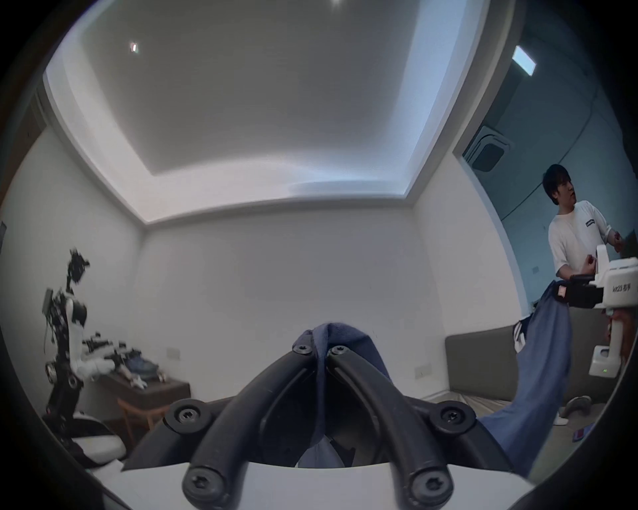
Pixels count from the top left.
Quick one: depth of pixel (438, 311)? I'd say 1.457 m.
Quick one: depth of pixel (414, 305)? I'd say 1.486 m.
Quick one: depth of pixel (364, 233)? I'd say 1.757 m.
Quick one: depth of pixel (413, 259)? I'd say 1.659 m.
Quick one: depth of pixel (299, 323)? I'd say 1.421 m.
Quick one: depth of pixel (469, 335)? I'd say 1.020 m.
